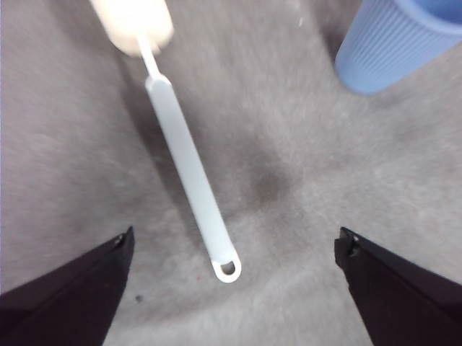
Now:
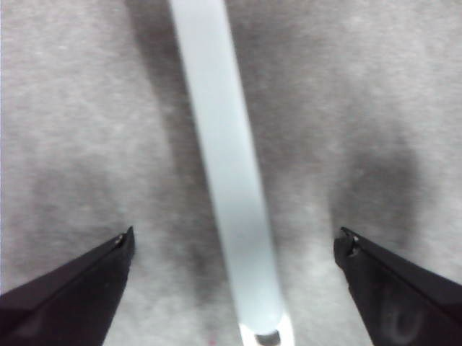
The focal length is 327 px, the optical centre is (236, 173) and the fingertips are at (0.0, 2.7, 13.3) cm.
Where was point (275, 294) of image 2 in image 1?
[227, 240]
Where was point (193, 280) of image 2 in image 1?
[184, 244]
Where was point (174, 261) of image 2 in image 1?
[171, 236]
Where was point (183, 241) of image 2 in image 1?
[174, 224]
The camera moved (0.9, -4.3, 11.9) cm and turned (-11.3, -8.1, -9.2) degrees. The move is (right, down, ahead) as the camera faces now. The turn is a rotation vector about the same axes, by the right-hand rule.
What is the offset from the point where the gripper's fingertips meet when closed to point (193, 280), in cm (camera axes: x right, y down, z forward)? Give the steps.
In image 1: (184, 244)
Lens distortion: small
Corrected for the turn = (184, 244) rotated by (11.3, 8.1, 9.2) degrees = (226, 173)
Parallax in y = 173 − 280 = -107 px
Pixels from centre = 173 − 173 = 0 px
Depth = (focal length × move down − pixels from centre × move ahead) ÷ parallax = (327 × (-4.3) − 0 × 11.9) ÷ (-107) = (-1406.1 − 0) ÷ (-107) = -1406.1 ÷ (-107) = 13.1 cm
Right of the camera = (x − centre x) × depth ÷ focal length = (193 − 236) × 13.1 ÷ 327 = -1.7 cm
Down from the camera = (y − centre y) × depth ÷ focal length = (280 − 173) × 13.1 ÷ 327 = 4.3 cm
Offset = (right, down, depth) − fingertips = (-1.7, 4.3, 13.1) − (0.0, 2.7, 13.3) = (-1.7, 1.6, -0.2) cm
Between the fingers? maybe
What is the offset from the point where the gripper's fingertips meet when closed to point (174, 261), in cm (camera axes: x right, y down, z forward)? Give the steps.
In image 1: (171, 236)
Lens distortion: small
Corrected for the turn = (171, 236) rotated by (11.3, 8.1, 9.2) degrees = (215, 163)
Parallax in y = 163 − 261 = -98 px
Pixels from centre = 163 − 173 = -10 px
Depth = (focal length × move down − pixels from centre × move ahead) ÷ parallax = (327 × (-4.3) − (-10) × 11.9) ÷ (-98) = (-1406.1 − (-119)) ÷ (-98) = -1287.1 ÷ (-98) = 13.1 cm
Right of the camera = (x − centre x) × depth ÷ focal length = (174 − 236) × 13.1 ÷ 327 = -2.5 cm
Down from the camera = (y − centre y) × depth ÷ focal length = (261 − 173) × 13.1 ÷ 327 = 3.5 cm
Offset = (right, down, depth) − fingertips = (-2.5, 3.5, 13.1) − (0.0, 2.7, 13.3) = (-2.5, 0.8, -0.2) cm
Between the fingers? maybe
